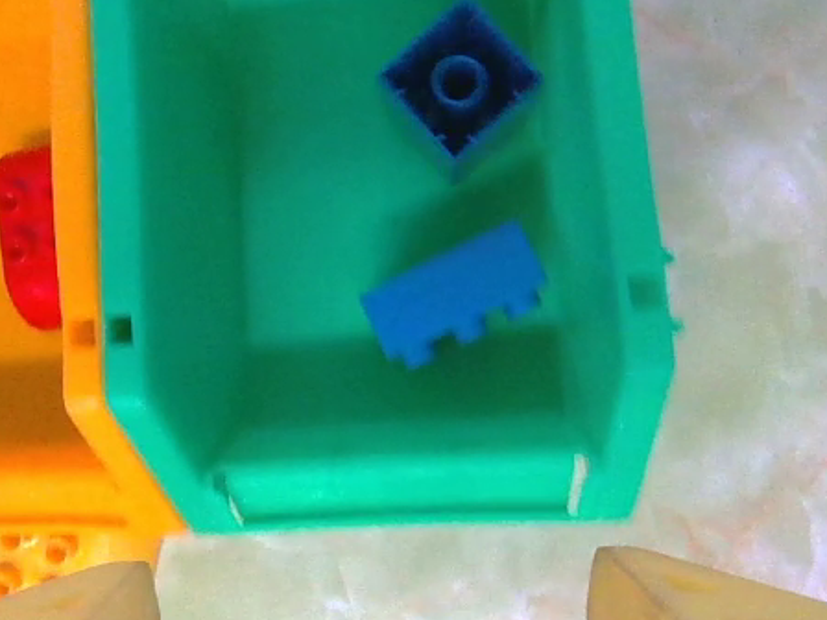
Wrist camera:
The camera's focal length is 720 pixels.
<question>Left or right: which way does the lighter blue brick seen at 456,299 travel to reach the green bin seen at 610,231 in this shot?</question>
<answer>Right</answer>
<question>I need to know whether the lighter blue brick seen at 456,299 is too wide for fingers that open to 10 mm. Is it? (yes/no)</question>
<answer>Yes</answer>
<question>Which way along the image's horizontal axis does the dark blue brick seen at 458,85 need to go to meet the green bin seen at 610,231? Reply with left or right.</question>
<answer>Right</answer>
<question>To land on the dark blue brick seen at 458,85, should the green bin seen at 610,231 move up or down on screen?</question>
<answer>Up</answer>
